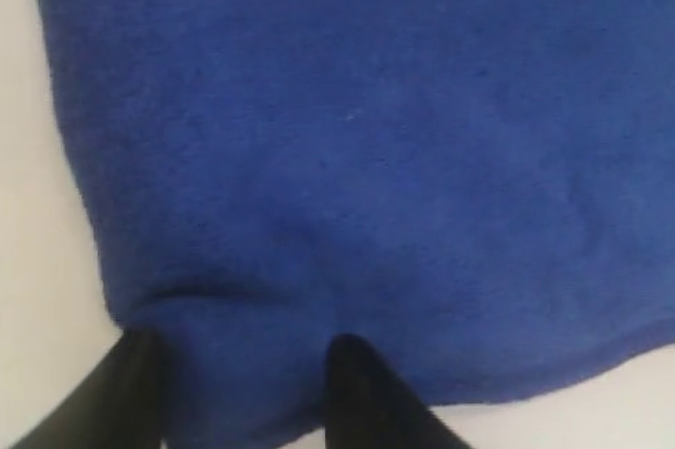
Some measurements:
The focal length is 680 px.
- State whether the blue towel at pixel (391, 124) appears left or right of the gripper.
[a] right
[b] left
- a
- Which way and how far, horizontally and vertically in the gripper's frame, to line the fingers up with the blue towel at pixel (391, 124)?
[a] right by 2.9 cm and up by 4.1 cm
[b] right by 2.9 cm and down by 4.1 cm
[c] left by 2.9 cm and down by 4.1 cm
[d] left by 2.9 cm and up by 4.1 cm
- a
